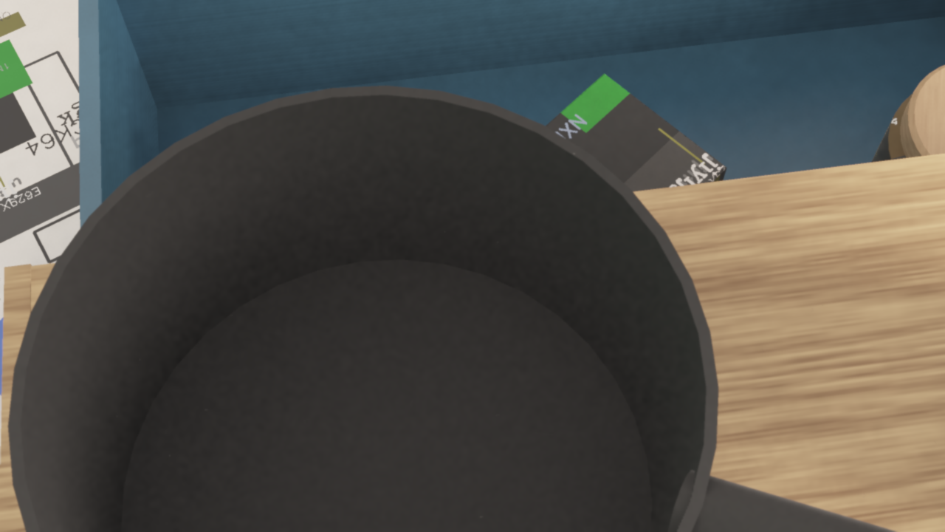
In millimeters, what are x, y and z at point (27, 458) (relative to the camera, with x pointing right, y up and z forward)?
(-105, -46, 322)

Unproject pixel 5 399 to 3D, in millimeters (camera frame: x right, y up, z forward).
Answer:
(-146, -42, 426)

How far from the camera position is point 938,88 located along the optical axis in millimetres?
542

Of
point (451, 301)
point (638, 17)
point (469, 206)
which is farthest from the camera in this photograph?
point (638, 17)

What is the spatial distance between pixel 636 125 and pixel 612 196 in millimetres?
211

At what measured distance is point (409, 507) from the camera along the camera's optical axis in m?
0.406

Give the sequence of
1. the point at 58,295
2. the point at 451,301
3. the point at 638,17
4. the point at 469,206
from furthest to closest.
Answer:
1. the point at 638,17
2. the point at 451,301
3. the point at 469,206
4. the point at 58,295

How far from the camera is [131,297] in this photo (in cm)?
38.1

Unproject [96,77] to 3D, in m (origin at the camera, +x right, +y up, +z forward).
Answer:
(-0.146, 0.073, 0.529)

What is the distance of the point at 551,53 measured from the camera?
0.667 meters

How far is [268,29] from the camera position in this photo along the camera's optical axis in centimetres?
62.0

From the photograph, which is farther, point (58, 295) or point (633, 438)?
point (633, 438)

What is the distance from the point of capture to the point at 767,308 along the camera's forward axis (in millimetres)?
440

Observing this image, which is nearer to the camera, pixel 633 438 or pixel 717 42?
pixel 633 438

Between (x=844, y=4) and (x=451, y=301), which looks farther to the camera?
(x=844, y=4)

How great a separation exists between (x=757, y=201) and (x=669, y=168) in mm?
94

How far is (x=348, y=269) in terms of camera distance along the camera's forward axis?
0.443 meters

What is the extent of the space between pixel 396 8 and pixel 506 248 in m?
0.233

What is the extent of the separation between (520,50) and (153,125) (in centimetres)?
18.0

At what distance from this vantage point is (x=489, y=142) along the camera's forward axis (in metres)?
0.374

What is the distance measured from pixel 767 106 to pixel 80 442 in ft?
1.328

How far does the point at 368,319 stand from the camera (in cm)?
43.5

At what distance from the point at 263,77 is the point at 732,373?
31.3cm
